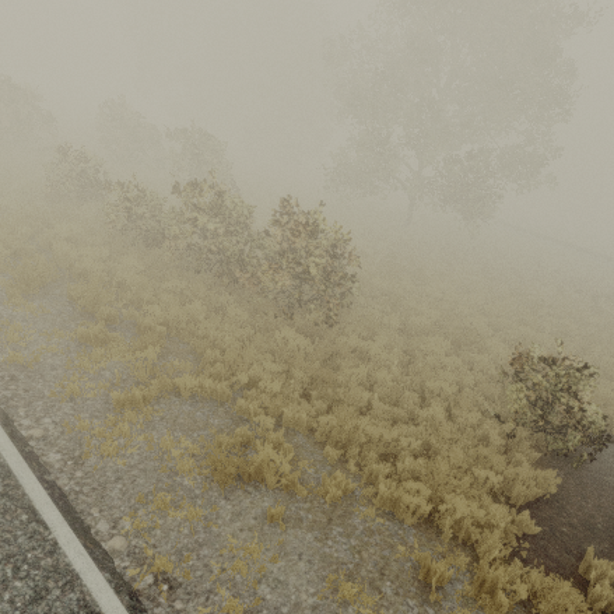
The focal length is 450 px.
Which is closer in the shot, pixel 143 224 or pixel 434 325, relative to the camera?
pixel 434 325

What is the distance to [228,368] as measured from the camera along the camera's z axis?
938cm

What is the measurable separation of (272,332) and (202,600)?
6804mm

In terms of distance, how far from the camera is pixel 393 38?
2964cm

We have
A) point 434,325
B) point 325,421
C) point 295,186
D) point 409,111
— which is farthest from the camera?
point 295,186

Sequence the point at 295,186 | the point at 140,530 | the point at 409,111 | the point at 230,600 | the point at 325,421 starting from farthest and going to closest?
the point at 295,186 → the point at 409,111 → the point at 325,421 → the point at 140,530 → the point at 230,600

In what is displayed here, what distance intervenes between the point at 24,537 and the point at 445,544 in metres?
4.94

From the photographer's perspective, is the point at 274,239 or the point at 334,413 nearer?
the point at 334,413

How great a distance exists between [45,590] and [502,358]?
10834mm

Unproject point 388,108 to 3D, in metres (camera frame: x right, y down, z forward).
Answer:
(4.40, -10.33, 24.52)

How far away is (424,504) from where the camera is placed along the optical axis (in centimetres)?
588

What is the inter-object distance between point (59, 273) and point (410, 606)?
11065 mm

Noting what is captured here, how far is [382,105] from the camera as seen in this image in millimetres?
26444

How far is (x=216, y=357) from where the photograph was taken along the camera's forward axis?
907cm

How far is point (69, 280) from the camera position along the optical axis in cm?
1168

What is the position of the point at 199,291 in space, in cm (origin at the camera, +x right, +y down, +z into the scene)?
(-261, -32, 1155)

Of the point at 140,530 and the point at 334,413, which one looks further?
the point at 334,413

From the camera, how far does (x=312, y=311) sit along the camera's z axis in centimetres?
1196

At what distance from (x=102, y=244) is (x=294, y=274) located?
642 cm

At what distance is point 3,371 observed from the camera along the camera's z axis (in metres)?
7.73
